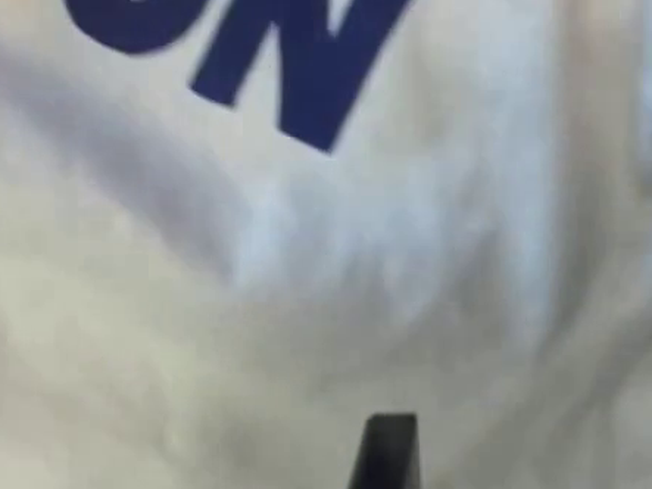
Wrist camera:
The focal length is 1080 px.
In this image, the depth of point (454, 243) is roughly 203 mm.
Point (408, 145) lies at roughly 202 mm from the camera.
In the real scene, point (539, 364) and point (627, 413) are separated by 20 mm, point to point.
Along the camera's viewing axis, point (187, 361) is 215 mm out.
